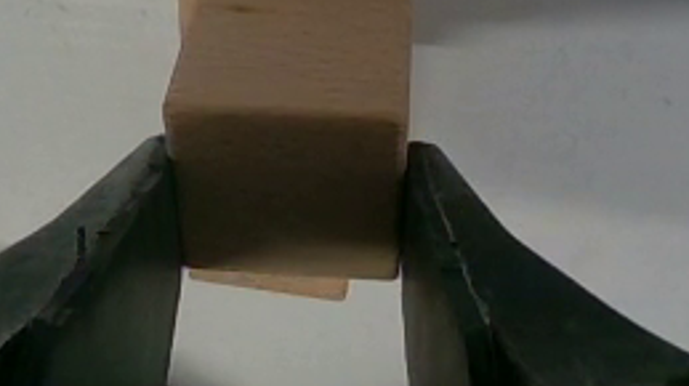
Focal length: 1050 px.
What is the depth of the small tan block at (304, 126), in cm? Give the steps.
Actual size ≈ 2.9 cm
Edge pixels: (165, 120), (407, 132)
Apparent size = √((407 - 165)² + (132 - 120)²) = 242 px
Depth = focal length × actual size / apparent size = 1050 × 2.9 / 242 = 12.6 cm
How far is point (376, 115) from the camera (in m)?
0.124
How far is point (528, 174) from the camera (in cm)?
18.8
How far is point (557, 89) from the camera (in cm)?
17.4
